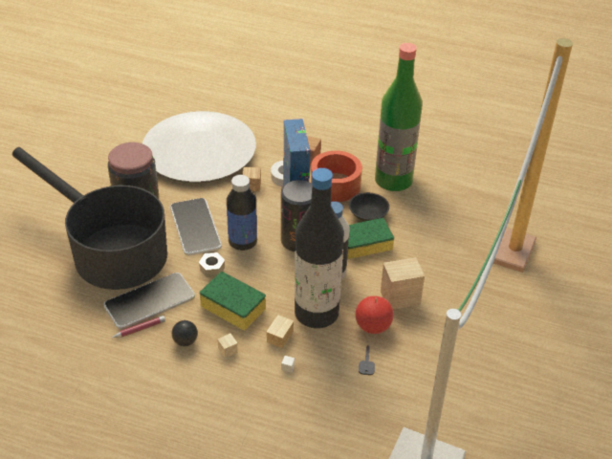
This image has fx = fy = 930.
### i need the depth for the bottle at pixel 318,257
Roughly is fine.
1.4 m.

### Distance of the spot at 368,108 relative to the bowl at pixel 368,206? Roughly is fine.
0.3 m.

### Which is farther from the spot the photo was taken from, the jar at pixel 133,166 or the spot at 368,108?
The spot at 368,108.

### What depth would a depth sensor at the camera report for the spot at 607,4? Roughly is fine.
2.4 m.

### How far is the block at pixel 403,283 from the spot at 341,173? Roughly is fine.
0.4 m.

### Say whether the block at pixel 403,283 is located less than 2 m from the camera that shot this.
Yep.

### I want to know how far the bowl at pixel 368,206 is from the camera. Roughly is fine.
1.8 m.

